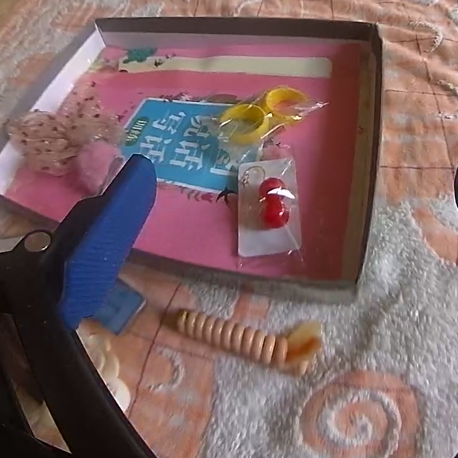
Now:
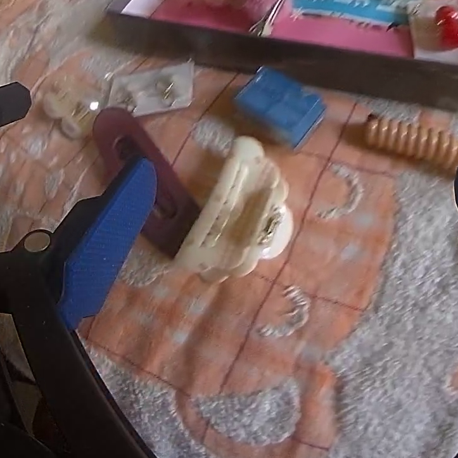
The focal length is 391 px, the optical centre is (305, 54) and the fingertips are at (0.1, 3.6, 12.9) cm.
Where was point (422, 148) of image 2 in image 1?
[229, 342]
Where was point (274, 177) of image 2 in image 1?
[99, 362]
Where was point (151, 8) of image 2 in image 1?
[14, 169]
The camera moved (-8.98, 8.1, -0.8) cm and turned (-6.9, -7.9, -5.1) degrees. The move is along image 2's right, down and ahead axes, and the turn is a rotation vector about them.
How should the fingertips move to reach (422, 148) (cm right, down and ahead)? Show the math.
Same point in image 1: (229, 342)
Lens distortion: too large to triangulate
Estimated depth ≈ 19.2 cm
Right of the camera ≈ 6.1 cm
Down from the camera ≈ 4.9 cm
From the fingertips = (right, down, depth) - fingertips = (6.1, 4.9, 19.2) - (0.1, 3.6, 12.9) = (6.0, 1.3, 6.3) cm
Between the fingers? no
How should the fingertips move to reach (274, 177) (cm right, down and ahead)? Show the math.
Same point in image 1: (99, 362)
Lens distortion: too large to triangulate
Estimated depth ≈ 18.1 cm
Right of the camera ≈ -1.5 cm
Down from the camera ≈ 5.9 cm
From the fingertips = (right, down, depth) - fingertips = (-1.5, 5.9, 18.1) - (0.1, 3.6, 12.9) = (-1.6, 2.3, 5.2) cm
Between the fingers? no
